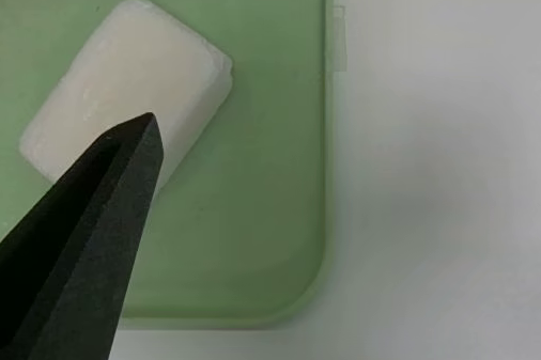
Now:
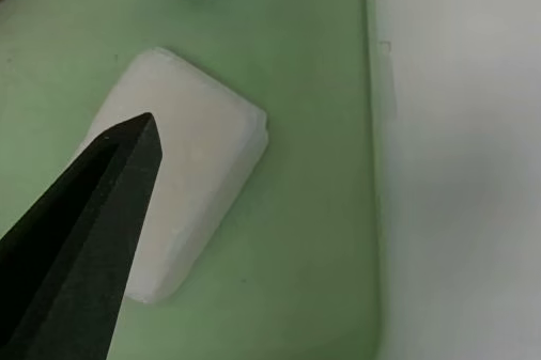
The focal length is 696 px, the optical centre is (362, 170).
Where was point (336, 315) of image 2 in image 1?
[282, 241]
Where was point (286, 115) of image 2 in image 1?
[248, 66]
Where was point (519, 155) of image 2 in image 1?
[449, 108]
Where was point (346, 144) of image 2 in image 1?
[300, 93]
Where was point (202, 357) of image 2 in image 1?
[159, 276]
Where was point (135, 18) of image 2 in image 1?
out of view
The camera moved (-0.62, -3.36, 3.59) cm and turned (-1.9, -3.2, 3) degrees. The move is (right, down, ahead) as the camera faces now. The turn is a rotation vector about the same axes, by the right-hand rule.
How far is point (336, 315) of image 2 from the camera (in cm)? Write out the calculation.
In image 1: (282, 241)
Lens distortion: small
With the camera's turn undone = (282, 241) rotated by (1.9, 3.2, -3) degrees = (325, 221)
Parallax in y = 221 - 315 = -94 px
Pixels from centre = 221 - 170 = 51 px
Depth = (focal length * move down - pixels from centre * move ahead) / parallax = (696 * (-3.36) - 51 * 3.59) / (-94) = (-2338.56 - 183.09) / (-94) = -2521.65 / (-94) = 26.8 cm
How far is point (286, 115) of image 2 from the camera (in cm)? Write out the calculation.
In image 1: (248, 66)
Lens distortion: small
With the camera's turn undone = (248, 66) rotated by (1.9, 3.2, -3) degrees = (281, 48)
Parallax in y = 48 - 115 = -67 px
Pixels from centre = 48 - 170 = -122 px
Depth = (focal length * move down - pixels from centre * move ahead) / parallax = (696 * (-3.36) - (-122) * 3.59) / (-67) = (-2338.56 - (-437.98)) / (-67) = -1900.58 / (-67) = 28.4 cm
